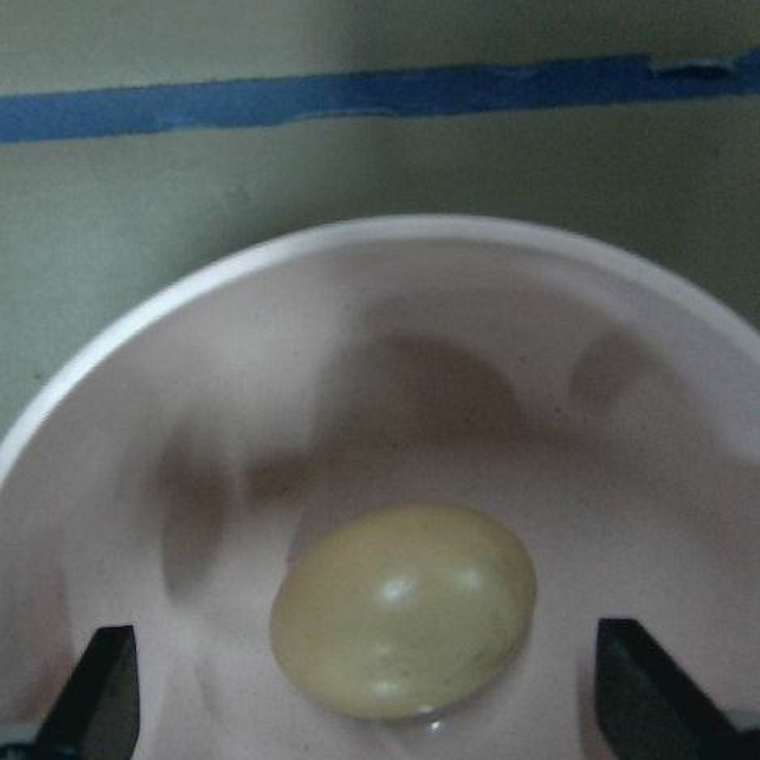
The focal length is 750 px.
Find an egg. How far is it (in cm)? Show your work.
Pixel: (404, 613)
Opposite edges: (297, 687), (514, 534)
Size in the image = √((514 − 297)² + (687 − 534)²) = 266 px
Actual size ≈ 5.6 cm
Distance = focal length × actual size ÷ size in the image = 750 × 5.6 ÷ 266 = 15.8 cm
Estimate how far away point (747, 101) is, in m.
0.169
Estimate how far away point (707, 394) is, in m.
0.124
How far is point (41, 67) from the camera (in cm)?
16.3
